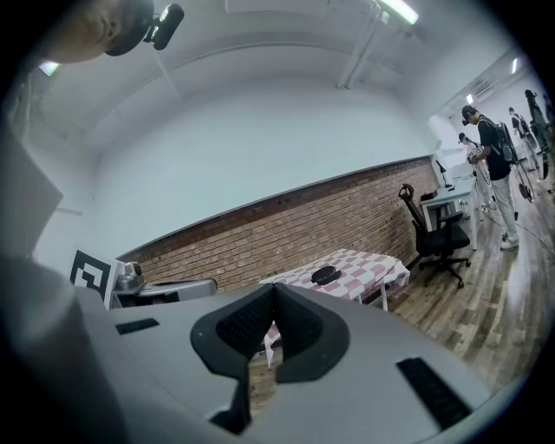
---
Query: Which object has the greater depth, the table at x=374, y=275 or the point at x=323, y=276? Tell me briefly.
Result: Probably the point at x=323, y=276.
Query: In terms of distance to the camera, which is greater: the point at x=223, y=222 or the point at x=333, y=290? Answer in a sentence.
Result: It's the point at x=223, y=222.
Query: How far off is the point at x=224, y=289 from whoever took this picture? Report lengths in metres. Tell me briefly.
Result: Around 1.072 m.
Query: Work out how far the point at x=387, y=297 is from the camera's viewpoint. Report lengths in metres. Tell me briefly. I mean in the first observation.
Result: Depth: 1.167 m.
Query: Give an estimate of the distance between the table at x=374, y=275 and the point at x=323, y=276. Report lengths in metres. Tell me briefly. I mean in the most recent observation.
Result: 0.290 m
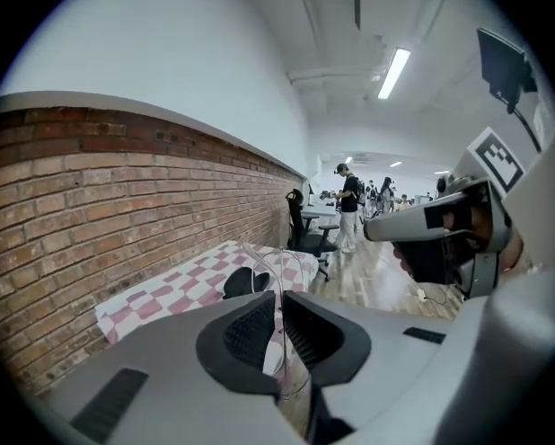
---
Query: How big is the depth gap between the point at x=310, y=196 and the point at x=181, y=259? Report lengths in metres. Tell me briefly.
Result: Just about 2.606 m.
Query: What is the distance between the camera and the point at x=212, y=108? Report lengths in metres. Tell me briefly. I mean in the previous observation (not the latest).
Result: 1.069 m from the camera.
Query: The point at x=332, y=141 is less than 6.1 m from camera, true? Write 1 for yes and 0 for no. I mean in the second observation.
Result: 1
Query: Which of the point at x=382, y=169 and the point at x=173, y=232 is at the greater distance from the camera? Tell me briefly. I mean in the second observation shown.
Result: The point at x=382, y=169, I'd say.
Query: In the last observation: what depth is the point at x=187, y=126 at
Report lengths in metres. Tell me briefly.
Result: Looks like 0.499 m.
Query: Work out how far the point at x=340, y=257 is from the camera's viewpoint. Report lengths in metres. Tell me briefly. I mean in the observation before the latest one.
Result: 0.994 m, roughly.
